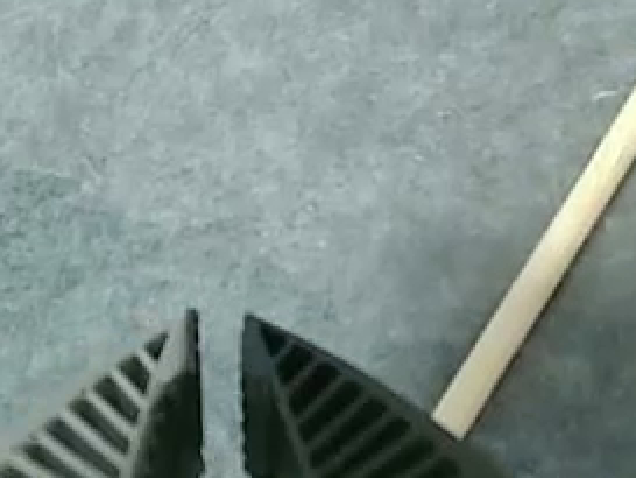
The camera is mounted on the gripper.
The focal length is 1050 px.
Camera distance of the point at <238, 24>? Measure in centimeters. 20.3 cm
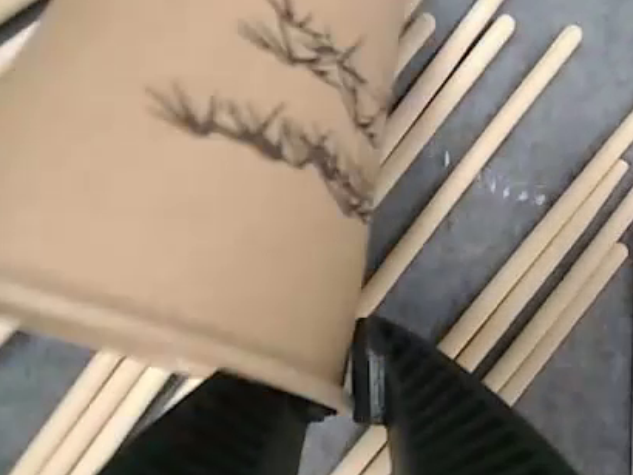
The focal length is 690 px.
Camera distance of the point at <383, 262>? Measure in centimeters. 18.5 cm
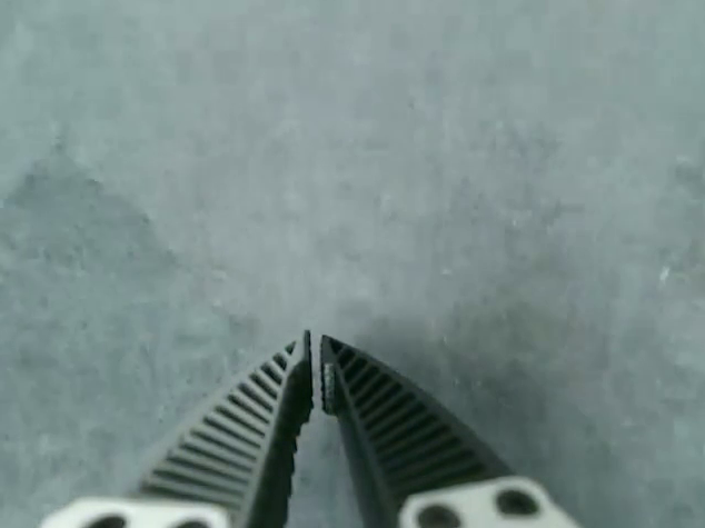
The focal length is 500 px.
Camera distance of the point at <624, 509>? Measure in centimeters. 15.0 cm
